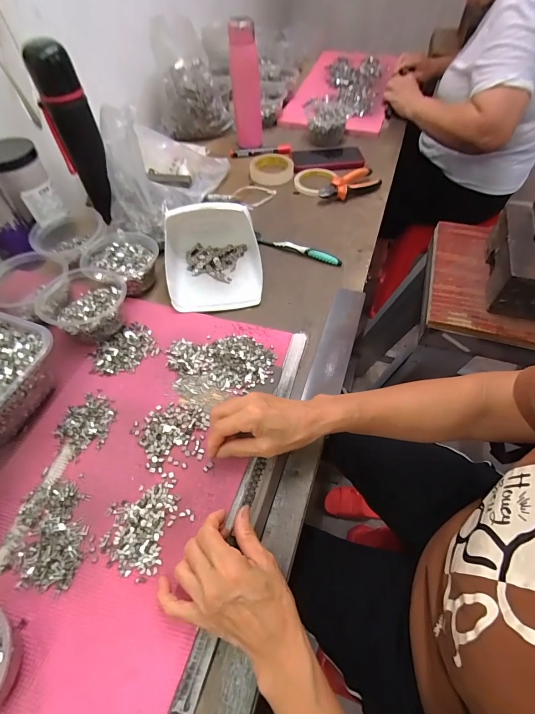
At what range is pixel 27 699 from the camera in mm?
281

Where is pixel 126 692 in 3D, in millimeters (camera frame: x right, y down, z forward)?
(-123, 294, 279)

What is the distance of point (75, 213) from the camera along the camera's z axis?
2.444 feet

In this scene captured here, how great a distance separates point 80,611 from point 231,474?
192mm

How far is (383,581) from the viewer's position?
483 mm

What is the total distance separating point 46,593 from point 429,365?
66.6 centimetres

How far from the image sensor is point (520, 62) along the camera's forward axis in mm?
751

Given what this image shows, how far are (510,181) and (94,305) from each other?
1136mm

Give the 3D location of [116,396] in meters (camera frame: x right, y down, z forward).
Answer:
(-0.202, 0.056, 0.462)

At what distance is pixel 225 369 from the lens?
0.470 meters

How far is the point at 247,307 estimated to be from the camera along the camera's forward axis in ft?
1.845

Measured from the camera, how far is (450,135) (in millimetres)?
900

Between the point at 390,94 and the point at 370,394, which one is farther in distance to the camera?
the point at 390,94

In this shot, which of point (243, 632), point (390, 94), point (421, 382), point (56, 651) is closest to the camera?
point (243, 632)

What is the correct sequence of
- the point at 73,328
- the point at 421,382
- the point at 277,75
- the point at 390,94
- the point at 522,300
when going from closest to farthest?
the point at 421,382
the point at 73,328
the point at 522,300
the point at 390,94
the point at 277,75

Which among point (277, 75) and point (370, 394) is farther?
point (277, 75)

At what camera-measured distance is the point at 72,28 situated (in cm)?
102.4

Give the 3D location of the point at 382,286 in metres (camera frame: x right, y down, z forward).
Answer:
(0.474, -0.281, 1.427)

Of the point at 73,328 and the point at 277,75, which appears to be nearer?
the point at 73,328

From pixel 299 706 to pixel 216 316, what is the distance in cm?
45.9

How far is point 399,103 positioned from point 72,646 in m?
1.278

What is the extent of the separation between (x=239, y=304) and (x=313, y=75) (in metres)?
0.972

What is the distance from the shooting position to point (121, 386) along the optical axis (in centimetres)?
47.1
